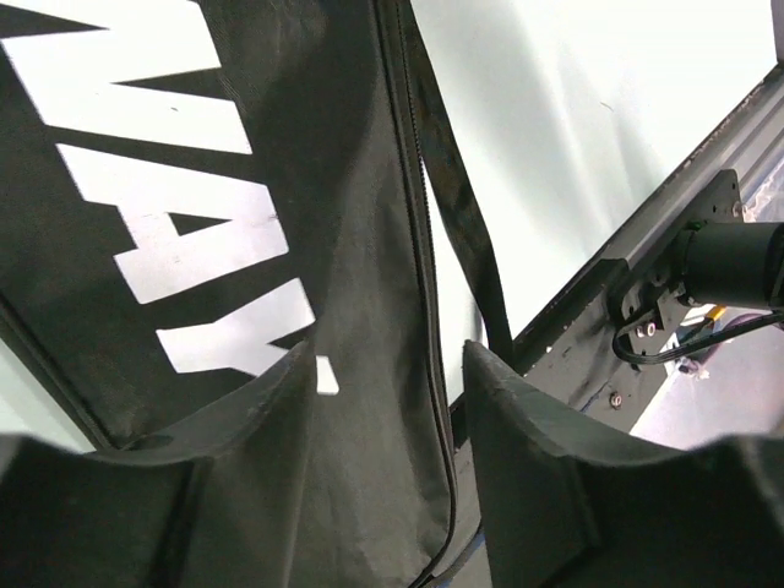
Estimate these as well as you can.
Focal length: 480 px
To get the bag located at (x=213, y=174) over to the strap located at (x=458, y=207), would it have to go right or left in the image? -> right
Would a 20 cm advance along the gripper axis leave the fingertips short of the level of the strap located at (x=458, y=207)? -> no
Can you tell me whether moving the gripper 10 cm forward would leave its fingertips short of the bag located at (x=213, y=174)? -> no
